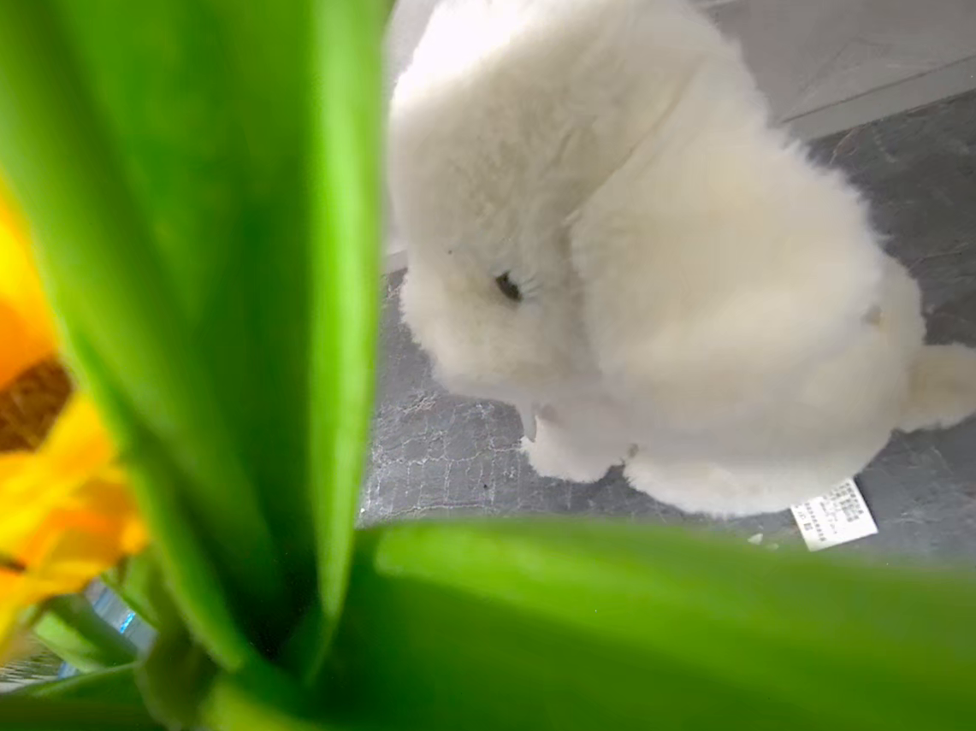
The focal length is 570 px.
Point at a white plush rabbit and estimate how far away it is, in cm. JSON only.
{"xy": [653, 283], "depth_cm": 13.2}
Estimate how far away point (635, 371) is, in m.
0.14
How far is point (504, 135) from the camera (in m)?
0.14
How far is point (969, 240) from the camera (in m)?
0.26
